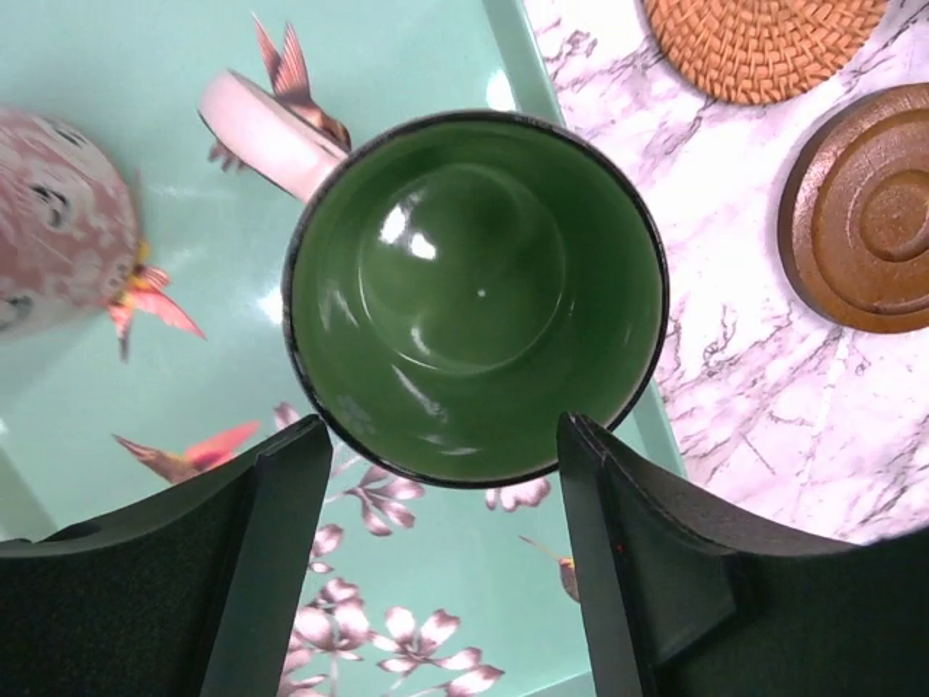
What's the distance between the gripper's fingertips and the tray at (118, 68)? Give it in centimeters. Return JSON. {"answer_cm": 20.7}
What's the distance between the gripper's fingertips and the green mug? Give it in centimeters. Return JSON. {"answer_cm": 6.4}
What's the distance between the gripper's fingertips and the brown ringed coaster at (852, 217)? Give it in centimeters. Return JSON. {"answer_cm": 22.3}
